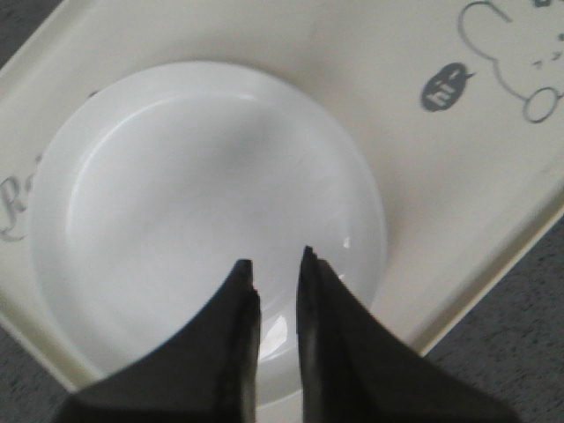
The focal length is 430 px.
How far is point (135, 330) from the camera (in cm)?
23.6
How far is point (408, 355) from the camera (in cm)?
7.4
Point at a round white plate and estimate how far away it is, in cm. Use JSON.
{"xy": [196, 166], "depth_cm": 23.7}
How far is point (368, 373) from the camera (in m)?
0.067
